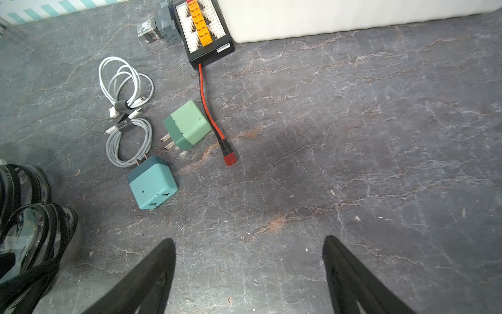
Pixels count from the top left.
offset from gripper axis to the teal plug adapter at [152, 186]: 10.7 centimetres left, then 3.2 centimetres down
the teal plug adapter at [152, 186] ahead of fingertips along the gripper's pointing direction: 9.7 centimetres
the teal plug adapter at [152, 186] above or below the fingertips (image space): above
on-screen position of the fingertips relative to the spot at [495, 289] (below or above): above
